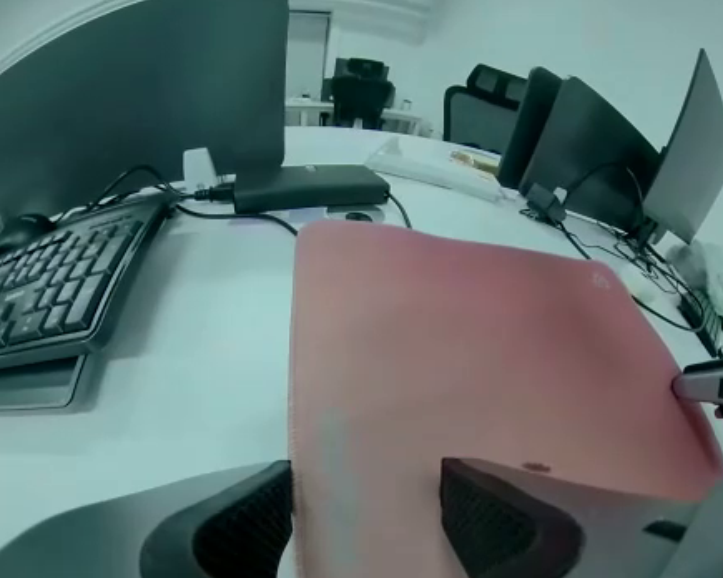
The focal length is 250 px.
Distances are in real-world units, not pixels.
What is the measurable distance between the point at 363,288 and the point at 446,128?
135.9 cm

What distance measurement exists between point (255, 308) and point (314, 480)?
120mm

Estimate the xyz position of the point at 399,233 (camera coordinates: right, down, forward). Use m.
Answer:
(0.036, -0.054, 0.241)

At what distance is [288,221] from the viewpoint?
0.263 m

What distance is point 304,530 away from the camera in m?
0.086

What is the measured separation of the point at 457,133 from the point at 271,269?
4.487ft

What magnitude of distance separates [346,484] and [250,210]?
27.1cm

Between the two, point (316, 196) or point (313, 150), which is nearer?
point (316, 196)

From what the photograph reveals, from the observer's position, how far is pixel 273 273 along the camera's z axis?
20.0cm

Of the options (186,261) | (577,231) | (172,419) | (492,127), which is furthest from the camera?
(492,127)

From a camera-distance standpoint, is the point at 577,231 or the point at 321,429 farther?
the point at 577,231

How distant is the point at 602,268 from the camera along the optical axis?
0.285 meters

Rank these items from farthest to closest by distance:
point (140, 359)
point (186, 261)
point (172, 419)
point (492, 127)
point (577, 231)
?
1. point (492, 127)
2. point (577, 231)
3. point (186, 261)
4. point (140, 359)
5. point (172, 419)

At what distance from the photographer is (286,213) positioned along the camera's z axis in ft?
0.902

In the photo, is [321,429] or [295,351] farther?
[295,351]

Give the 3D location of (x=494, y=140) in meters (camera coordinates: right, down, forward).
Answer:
(0.654, -0.782, 1.134)

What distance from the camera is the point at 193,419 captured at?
107 millimetres

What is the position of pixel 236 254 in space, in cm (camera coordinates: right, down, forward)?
(-10.9, -3.3, 21.4)

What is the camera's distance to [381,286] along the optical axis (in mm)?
188

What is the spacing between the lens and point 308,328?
6.14 inches

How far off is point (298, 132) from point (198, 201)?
0.562 m

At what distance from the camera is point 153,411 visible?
10.6cm

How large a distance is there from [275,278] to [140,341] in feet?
0.353
